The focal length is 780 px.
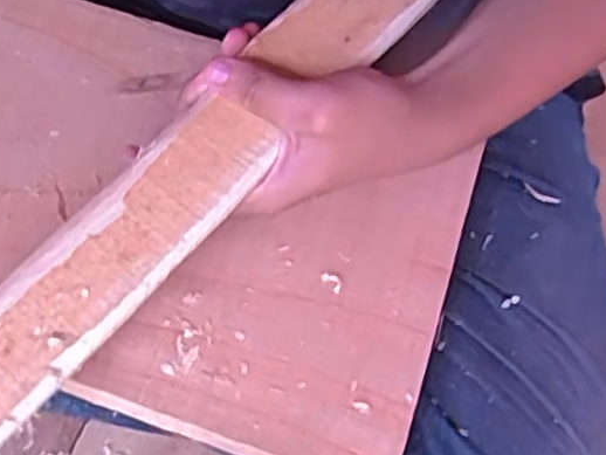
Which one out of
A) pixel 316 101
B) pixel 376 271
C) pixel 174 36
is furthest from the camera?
pixel 174 36

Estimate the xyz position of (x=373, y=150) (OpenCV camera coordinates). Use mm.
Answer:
(31, -34, 348)

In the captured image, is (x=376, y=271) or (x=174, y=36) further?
(x=174, y=36)

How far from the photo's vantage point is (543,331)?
0.384m

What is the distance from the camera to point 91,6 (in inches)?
17.41

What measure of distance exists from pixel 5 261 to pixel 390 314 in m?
0.182

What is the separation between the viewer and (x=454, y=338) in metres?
0.386

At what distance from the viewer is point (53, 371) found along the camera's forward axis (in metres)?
0.307

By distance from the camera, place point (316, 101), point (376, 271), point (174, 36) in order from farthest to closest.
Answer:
point (174, 36)
point (376, 271)
point (316, 101)

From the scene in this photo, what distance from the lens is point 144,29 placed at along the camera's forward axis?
434mm

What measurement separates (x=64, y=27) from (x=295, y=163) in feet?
0.598

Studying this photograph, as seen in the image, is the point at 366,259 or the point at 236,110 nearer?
the point at 236,110

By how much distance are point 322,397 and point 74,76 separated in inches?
8.54

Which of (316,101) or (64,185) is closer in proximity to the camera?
(316,101)

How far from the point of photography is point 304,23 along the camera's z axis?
0.363 m

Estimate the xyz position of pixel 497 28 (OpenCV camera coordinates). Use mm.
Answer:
(92, -95, 373)

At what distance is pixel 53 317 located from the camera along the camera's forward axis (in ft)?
1.024

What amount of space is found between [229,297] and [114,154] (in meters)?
0.099

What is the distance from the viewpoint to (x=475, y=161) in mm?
406

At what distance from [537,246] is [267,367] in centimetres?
15.8

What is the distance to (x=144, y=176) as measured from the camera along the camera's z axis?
33.3 centimetres

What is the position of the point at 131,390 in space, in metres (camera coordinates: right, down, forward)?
(-0.075, 0.071, 0.344)

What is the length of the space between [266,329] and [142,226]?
76mm
